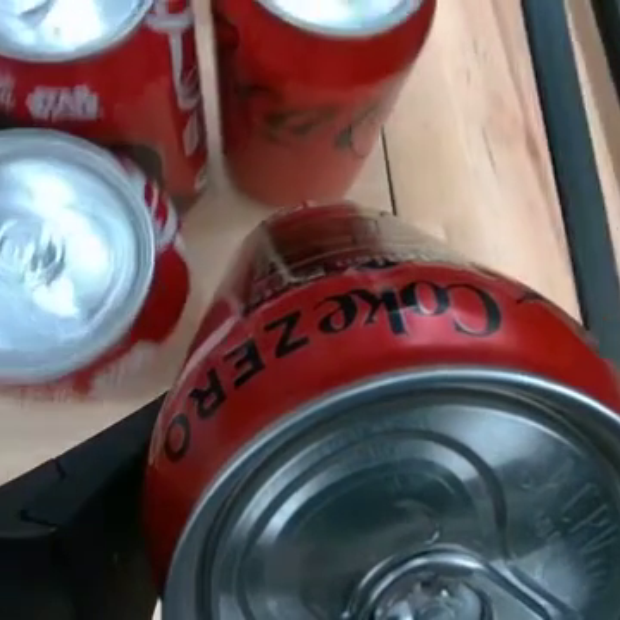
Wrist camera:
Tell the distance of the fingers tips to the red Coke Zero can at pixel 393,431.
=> Approximately 0.048 m.
